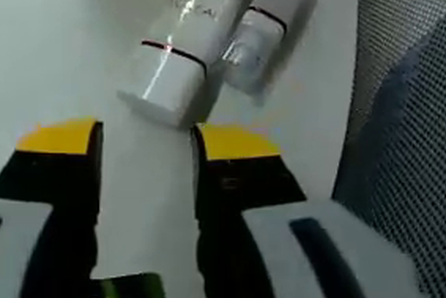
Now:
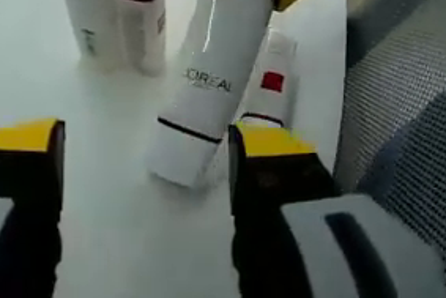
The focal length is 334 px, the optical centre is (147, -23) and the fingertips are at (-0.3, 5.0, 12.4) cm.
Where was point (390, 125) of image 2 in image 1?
[403, 37]
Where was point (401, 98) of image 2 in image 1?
[411, 9]
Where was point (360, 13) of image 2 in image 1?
out of view
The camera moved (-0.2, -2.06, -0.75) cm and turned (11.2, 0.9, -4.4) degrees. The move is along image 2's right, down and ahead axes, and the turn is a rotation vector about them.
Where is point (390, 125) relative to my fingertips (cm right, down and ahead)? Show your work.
Same point in image 1: (403, 37)
Lens distortion: too large to triangulate
Depth ≈ 18.1 cm
Right of the camera ≈ 18.1 cm
Down from the camera ≈ 11.0 cm
Offset = (right, down, depth) - fingertips = (18.1, 11.0, 18.1) - (-0.3, 5.0, 12.4) = (18.4, 6.0, 5.7) cm
If I closed now, would that point be between the fingertips? no
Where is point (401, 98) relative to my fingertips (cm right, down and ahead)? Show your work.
Same point in image 1: (411, 9)
Lens distortion: too large to triangulate
Depth ≈ 18.5 cm
Right of the camera ≈ 19.1 cm
Down from the camera ≈ 9.1 cm
Offset = (right, down, depth) - fingertips = (19.1, 9.1, 18.5) - (-0.3, 5.0, 12.4) = (19.4, 4.1, 6.1) cm
If I closed now, would that point be between the fingertips? no
